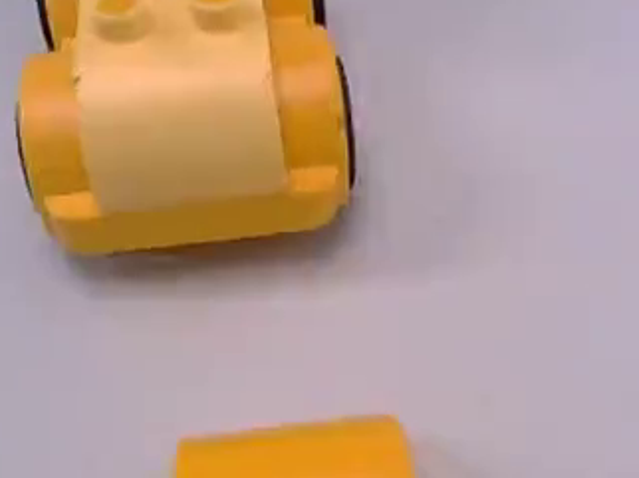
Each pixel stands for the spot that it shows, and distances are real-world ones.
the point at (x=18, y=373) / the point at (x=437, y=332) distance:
7.5cm
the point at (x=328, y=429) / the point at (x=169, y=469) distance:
3.6cm
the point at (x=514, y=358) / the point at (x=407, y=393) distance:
2.1cm
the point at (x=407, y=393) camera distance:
13.2cm
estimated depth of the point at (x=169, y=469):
12.3cm
